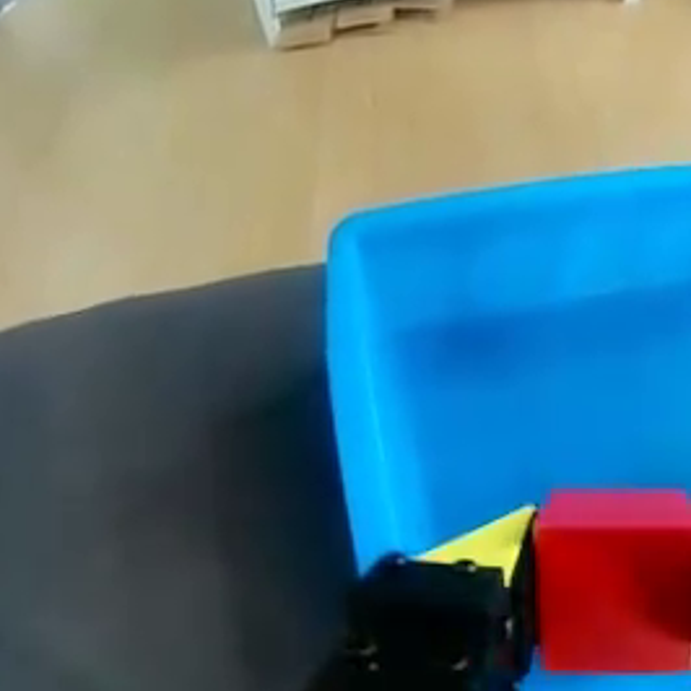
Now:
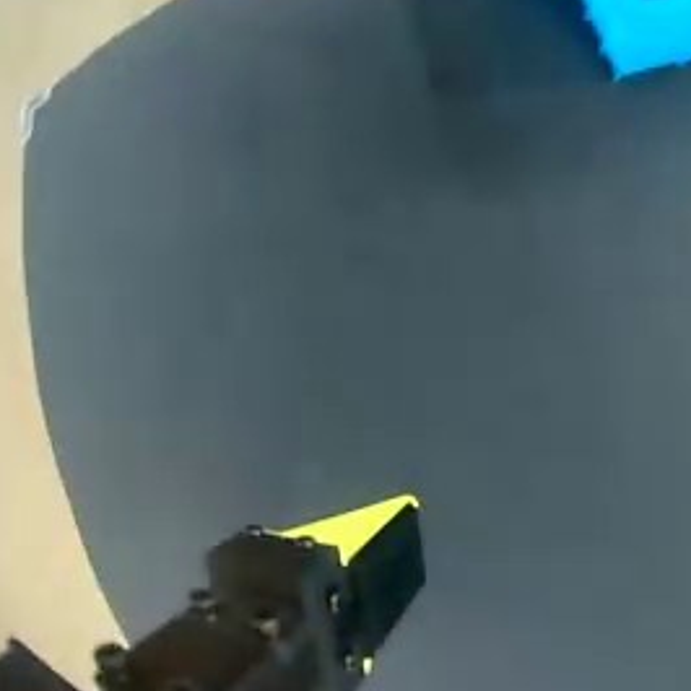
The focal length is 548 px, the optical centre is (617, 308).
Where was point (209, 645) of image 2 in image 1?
on the gripper
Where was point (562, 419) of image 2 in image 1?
out of view
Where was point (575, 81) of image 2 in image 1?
out of view
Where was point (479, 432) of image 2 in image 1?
out of view
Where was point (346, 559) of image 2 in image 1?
on the gripper
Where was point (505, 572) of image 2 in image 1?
out of view
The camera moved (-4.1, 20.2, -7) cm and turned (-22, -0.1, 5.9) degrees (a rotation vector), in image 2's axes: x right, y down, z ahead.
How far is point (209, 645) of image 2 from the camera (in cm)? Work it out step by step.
In image 1: it moves with the camera, so can't triangulate
Depth by eye ≈ 5.0 cm
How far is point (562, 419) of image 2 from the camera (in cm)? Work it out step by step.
In image 1: out of view, so can't triangulate
Depth by eye ≈ 25.0 cm
